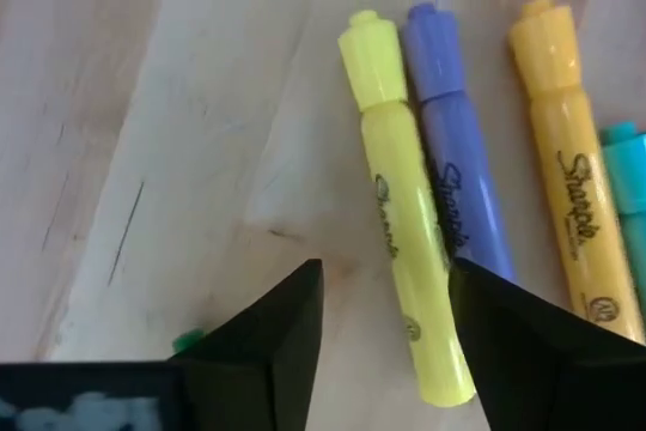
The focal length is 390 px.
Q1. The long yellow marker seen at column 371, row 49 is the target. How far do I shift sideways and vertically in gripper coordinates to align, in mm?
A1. Move the gripper 6 millimetres left and 61 millimetres up.

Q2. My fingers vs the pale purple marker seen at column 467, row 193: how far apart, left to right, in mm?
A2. Estimate: 23 millimetres right.

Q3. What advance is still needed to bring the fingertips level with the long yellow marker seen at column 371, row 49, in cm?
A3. About 2.7 centimetres, forward only.

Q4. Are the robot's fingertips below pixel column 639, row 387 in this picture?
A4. No.

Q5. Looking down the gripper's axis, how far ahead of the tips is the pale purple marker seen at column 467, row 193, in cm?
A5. 1.8 centimetres along the approach axis.

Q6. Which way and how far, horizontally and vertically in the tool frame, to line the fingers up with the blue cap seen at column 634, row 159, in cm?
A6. Aligning the claw with the blue cap seen at column 634, row 159 in the gripper's frame takes 7.6 centimetres right and 2.9 centimetres up.

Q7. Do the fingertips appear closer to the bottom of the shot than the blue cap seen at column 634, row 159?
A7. Yes.

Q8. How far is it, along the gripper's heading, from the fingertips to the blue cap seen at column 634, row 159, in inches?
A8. 0.9 inches from the fingertips.

